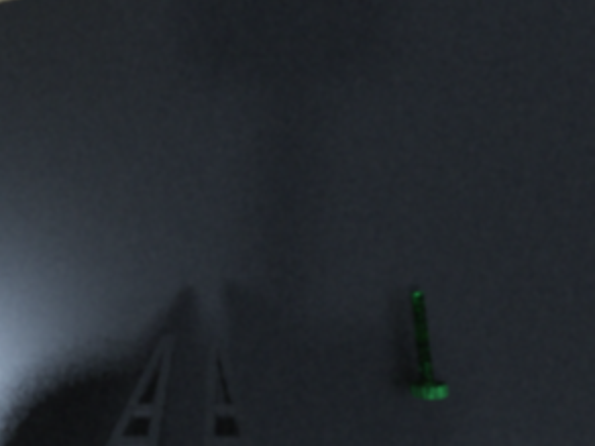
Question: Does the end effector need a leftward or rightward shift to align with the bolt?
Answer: right

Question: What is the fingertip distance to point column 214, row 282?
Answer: 47 mm

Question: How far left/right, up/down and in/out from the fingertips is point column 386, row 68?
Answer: right by 81 mm, up by 57 mm and forward by 113 mm

